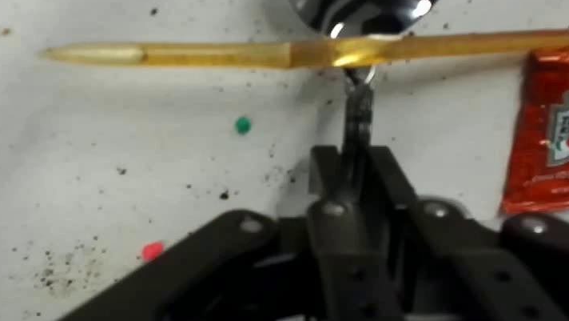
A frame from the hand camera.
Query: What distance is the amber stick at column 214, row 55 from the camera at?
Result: 14.8 cm
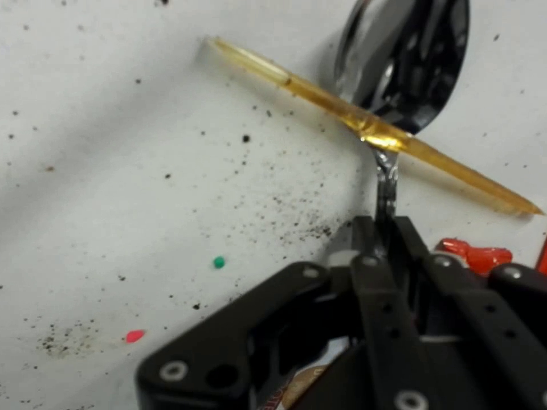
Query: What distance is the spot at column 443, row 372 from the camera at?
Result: 8.3 cm
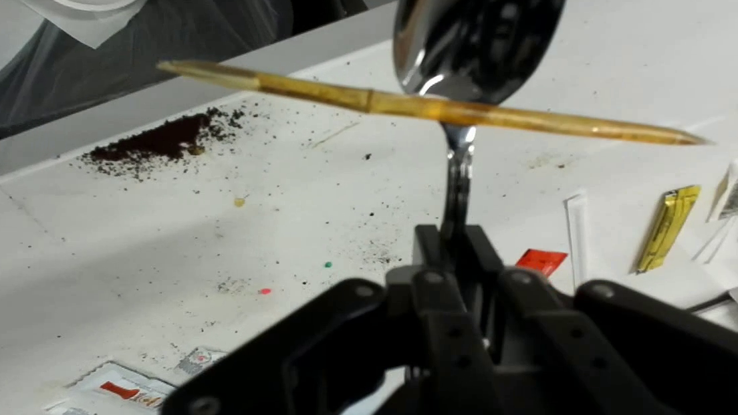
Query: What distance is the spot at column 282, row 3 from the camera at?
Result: 53.9 cm
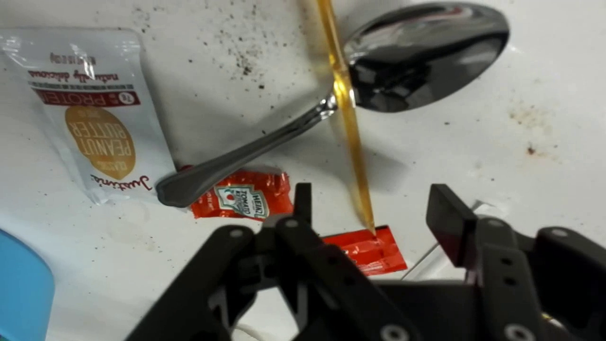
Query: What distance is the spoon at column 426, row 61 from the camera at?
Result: 12.0 cm
